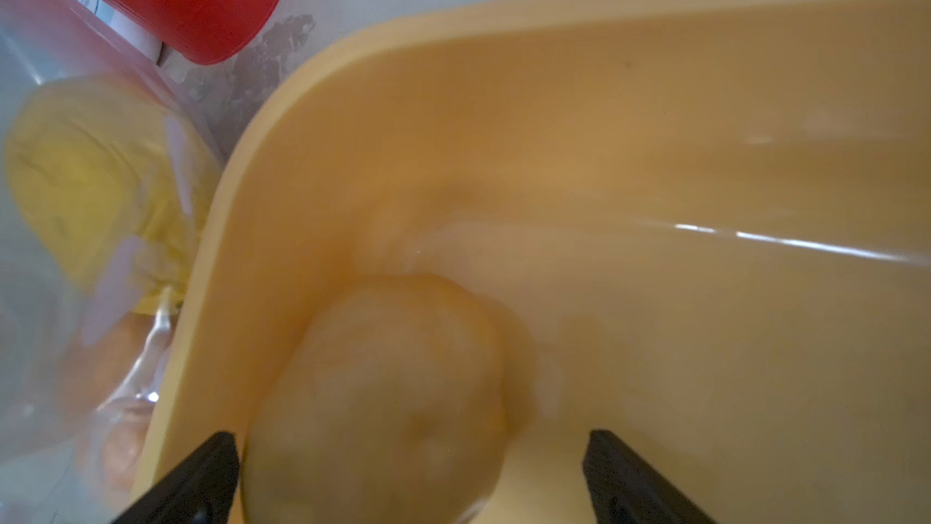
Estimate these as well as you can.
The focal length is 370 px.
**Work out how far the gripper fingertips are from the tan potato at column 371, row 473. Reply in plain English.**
The Euclidean distance from the gripper fingertips to the tan potato at column 371, row 473 is 1.2 cm.

